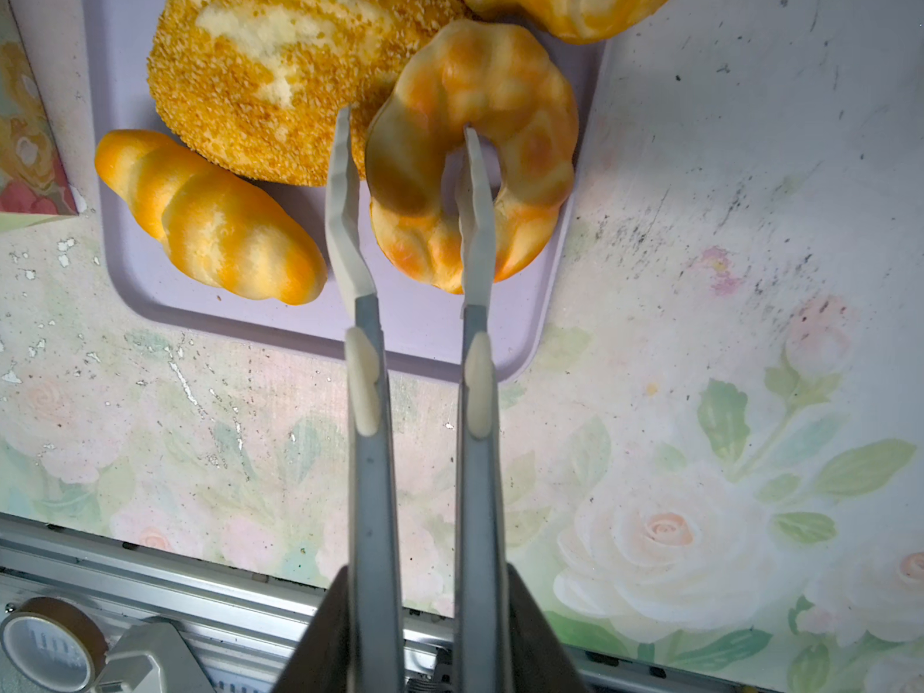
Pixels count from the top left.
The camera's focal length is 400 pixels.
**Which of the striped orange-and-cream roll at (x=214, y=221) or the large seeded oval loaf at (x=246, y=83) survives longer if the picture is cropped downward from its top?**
the striped orange-and-cream roll

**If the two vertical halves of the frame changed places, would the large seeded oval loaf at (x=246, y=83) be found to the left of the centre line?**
no

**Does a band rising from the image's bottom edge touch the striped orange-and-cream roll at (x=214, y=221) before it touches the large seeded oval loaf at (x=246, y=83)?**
yes

